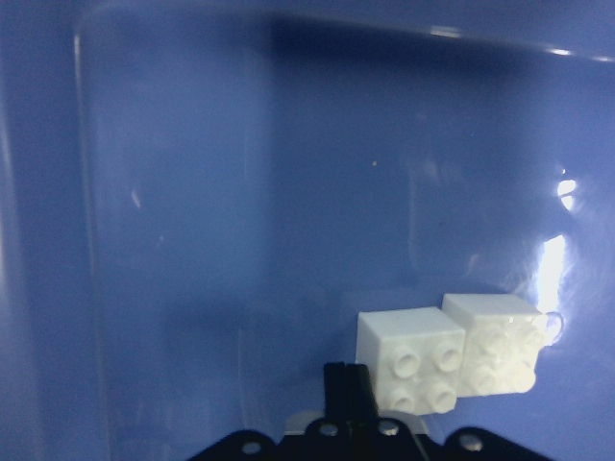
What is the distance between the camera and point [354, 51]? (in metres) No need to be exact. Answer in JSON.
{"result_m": 0.14}

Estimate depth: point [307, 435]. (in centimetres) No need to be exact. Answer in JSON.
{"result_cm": 11}

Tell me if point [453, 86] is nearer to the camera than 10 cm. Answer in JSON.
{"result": false}

